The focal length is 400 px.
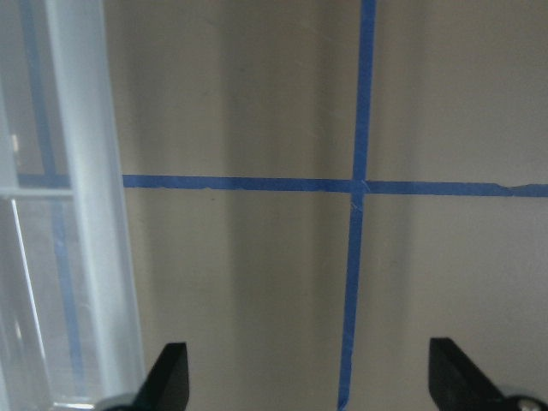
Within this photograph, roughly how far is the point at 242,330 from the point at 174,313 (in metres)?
0.060

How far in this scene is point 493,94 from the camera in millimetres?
282

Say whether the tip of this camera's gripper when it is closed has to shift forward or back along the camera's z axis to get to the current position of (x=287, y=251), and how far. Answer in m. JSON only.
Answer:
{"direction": "forward", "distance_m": 0.162}

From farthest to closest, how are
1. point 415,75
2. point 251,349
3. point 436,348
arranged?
point 251,349 → point 415,75 → point 436,348

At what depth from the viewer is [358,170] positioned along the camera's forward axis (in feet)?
0.989

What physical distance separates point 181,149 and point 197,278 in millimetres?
108

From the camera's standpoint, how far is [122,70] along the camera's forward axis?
0.290 m

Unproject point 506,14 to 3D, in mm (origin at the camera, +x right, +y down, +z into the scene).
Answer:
(156, -130, 268)

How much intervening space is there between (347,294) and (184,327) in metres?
0.142

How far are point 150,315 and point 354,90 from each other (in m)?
0.248

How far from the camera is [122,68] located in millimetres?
289

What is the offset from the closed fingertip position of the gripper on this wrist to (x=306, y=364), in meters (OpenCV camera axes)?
(0.016, 0.082, 0.189)

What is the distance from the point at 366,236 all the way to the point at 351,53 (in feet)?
0.451

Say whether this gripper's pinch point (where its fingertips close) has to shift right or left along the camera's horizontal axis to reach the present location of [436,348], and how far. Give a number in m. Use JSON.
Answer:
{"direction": "right", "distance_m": 0.044}

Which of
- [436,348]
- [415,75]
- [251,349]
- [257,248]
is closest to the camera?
[436,348]

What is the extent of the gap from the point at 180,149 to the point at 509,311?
0.296 meters

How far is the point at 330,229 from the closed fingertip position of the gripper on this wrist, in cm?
16.3

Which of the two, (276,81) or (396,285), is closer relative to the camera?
(276,81)

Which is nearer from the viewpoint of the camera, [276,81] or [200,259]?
[276,81]

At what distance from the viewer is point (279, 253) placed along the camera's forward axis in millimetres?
322

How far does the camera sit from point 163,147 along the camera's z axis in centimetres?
30.4

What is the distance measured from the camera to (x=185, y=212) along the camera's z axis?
1.039 feet

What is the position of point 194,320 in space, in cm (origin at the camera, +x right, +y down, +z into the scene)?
(-7.0, 9.9, 34.2)

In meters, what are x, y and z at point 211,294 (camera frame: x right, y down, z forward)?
(-0.054, 0.075, 0.335)

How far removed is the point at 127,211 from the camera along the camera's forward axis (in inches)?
12.53

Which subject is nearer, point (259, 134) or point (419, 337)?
point (259, 134)

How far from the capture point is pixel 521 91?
281 mm
